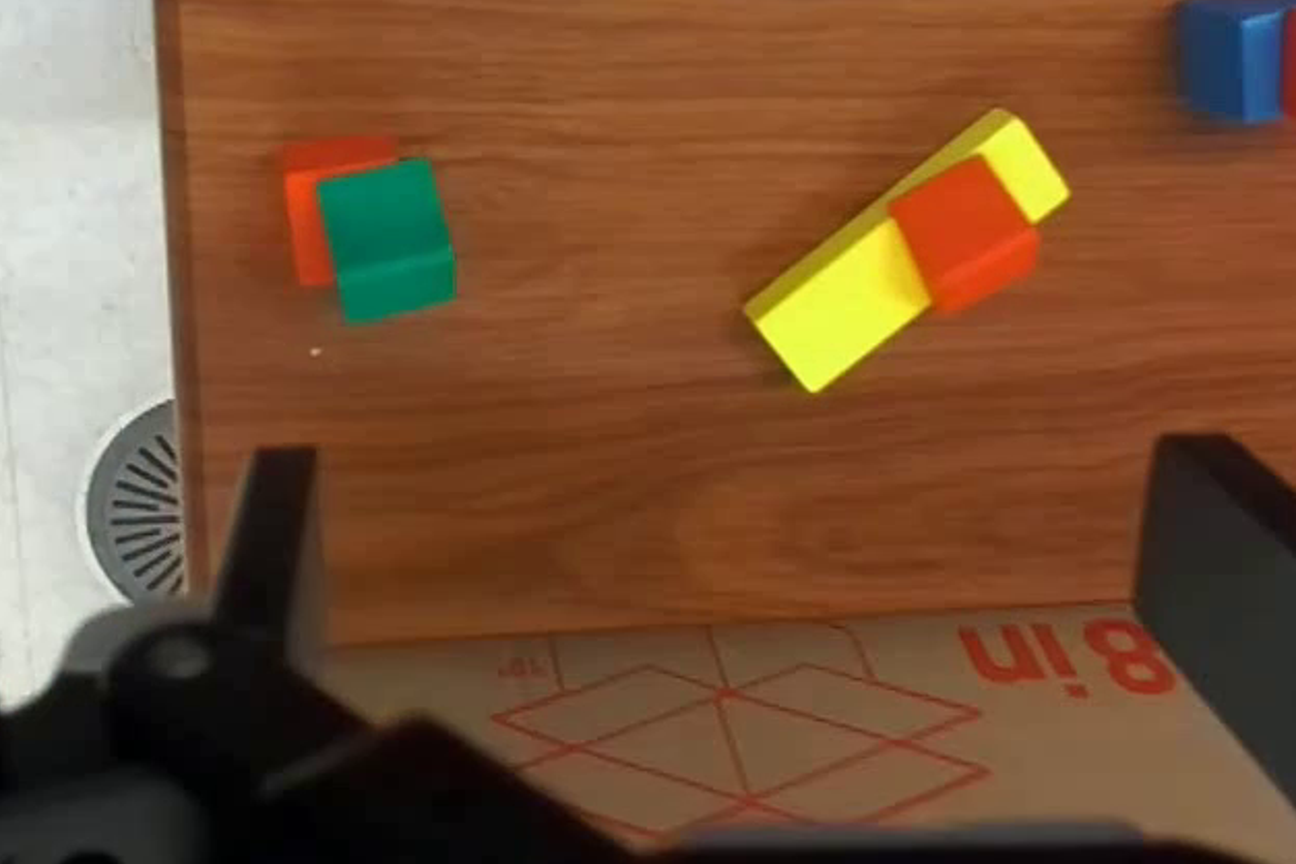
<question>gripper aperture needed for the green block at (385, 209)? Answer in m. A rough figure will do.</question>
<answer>0.03</answer>
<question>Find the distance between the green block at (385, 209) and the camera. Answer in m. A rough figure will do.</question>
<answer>0.37</answer>
